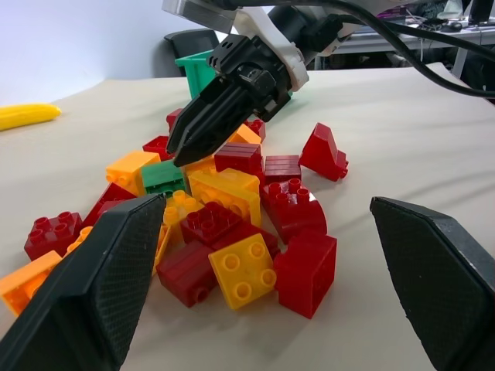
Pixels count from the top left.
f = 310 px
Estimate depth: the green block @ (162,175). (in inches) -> Somewhere near 10.1 inches.
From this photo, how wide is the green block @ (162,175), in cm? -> That'd be about 3.4 centimeters.
